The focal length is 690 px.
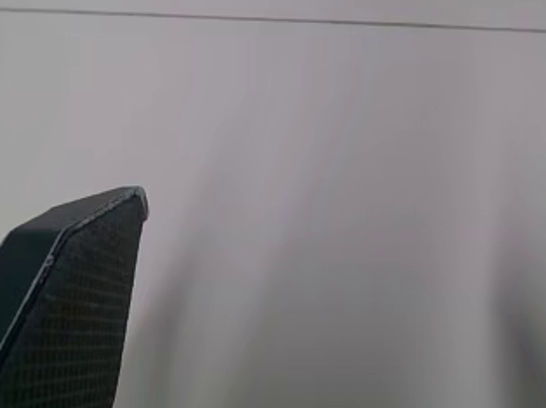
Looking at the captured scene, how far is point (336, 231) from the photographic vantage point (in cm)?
18.2

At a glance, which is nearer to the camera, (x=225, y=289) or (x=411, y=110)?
(x=225, y=289)

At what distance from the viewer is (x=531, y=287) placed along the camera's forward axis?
0.164 m

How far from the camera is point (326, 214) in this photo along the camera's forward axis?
186 millimetres

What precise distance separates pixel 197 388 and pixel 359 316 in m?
0.041

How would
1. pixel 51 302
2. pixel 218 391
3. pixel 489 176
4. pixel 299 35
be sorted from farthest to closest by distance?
1. pixel 299 35
2. pixel 489 176
3. pixel 218 391
4. pixel 51 302

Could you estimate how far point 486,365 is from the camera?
0.152 meters

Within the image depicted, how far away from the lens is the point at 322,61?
0.764ft

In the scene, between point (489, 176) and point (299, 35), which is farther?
point (299, 35)

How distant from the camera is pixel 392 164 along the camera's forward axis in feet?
0.645

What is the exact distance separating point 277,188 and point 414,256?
0.043 m

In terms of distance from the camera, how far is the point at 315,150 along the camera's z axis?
0.666 ft

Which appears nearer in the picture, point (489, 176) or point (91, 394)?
point (91, 394)

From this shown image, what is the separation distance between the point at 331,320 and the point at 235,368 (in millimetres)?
25

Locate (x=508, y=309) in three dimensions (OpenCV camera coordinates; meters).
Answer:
(0.055, 0.025, 0.160)

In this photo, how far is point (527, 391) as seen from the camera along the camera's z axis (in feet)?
0.482

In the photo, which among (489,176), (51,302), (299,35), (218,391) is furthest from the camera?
(299,35)

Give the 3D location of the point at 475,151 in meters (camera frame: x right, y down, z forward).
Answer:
(0.058, -0.015, 0.197)

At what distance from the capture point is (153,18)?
0.260 meters

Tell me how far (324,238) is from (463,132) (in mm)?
57

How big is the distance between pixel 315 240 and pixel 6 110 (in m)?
0.119

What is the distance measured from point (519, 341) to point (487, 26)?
12.9cm

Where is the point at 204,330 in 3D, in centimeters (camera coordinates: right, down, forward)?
(-1.6, 3.0, 16.4)
